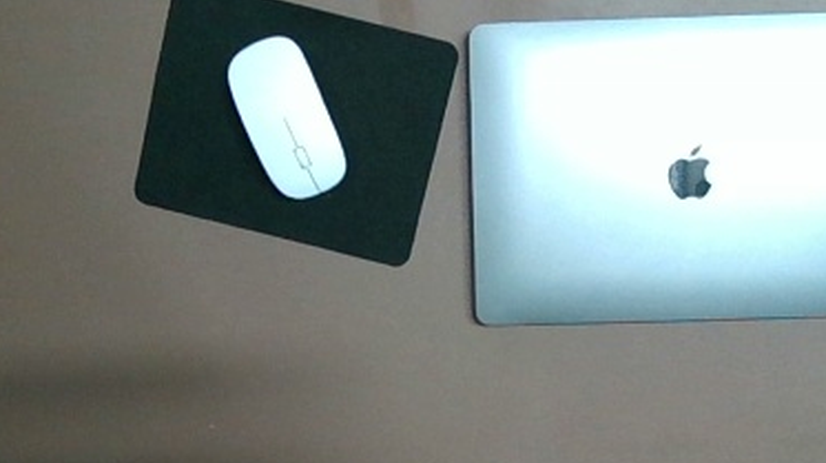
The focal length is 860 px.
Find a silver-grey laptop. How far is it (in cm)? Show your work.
Location: (676, 167)
Edges: (688, 18), (696, 317)
Apparent size = sqrt((696 - 688)^2 + (317 - 18)^2) = 299 px
Actual size ≈ 20.8 cm
Distance = focal length * actual size / apparent size = 860 * 20.8 / 299 = 59.8 cm
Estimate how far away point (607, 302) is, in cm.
61.9
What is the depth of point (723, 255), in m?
0.611
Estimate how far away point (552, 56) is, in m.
0.594
